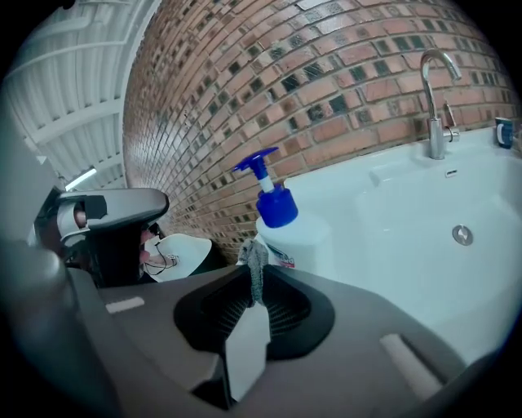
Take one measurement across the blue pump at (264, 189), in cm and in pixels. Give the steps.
True size ≈ 5.3 cm
Edges: (253, 153), (277, 227)
Size in pixels = √((277 − 253)² + (227 − 153)²) = 78 px
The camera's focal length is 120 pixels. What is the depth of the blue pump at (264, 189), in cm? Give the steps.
Depth = focal length × true size / size in pixels = 120 × 5.3 / 78 = 8.2 cm
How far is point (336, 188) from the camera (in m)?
0.311
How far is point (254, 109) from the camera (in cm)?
36.1
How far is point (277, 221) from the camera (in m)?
0.087
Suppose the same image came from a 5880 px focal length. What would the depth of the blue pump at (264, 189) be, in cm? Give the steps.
Depth = focal length × true size / size in pixels = 5880 × 5.3 / 78 = 399.5 cm
